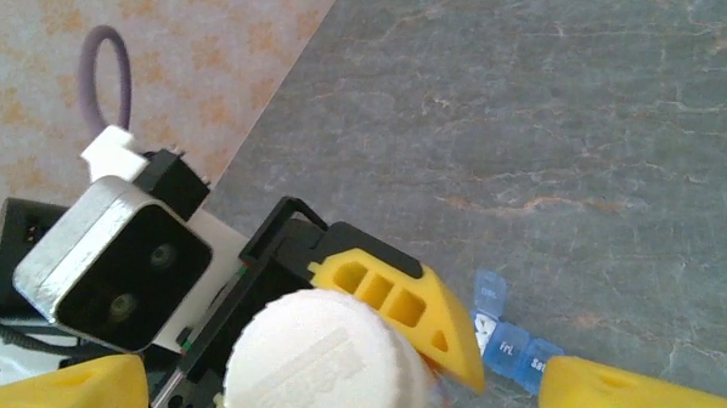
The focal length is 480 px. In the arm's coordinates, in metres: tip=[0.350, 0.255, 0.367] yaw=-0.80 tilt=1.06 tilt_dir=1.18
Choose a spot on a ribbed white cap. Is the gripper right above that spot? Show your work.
Ribbed white cap: at (327, 387)
Where the gripper would land: (371, 383)
Error right in the image: about -0.009 m
Error up in the image: about -0.001 m
Image right, in the arm's axes = (cos(yaw), sin(yaw)) = (cos(-0.80), sin(-0.80)) = (0.697, -0.717)
Image up, in the arm's axes = (-sin(yaw), cos(yaw)) = (0.717, 0.697)
Move = error right * image right + error up * image up = -0.009 * (0.697, -0.717) + (-0.001) * (0.717, 0.697) = (-0.007, 0.006) m
Target = tip + move = (0.350, 0.255) + (-0.007, 0.006) = (0.343, 0.261) m
Length of the move = sqrt((-0.007)^2 + 0.006^2) = 0.009 m
Lined up (within 0.02 m)? 0.009 < 0.02, so yes
